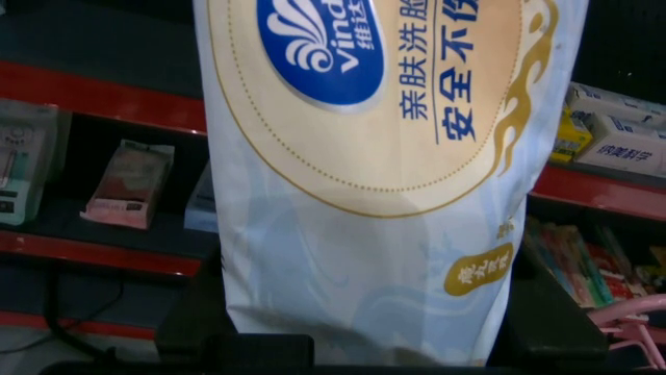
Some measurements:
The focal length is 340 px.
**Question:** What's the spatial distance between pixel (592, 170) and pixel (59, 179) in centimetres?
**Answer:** 93.9 centimetres

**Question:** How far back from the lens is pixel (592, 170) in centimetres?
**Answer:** 40.5 centimetres

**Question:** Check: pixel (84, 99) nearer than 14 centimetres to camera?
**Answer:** no

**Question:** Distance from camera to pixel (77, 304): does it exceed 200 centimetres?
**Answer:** no

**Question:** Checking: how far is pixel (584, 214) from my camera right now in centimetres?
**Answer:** 89.1 centimetres

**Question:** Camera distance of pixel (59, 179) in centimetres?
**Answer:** 71.8 centimetres

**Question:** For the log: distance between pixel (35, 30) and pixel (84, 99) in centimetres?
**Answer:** 11.0 centimetres

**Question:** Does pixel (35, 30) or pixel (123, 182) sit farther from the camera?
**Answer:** pixel (123, 182)

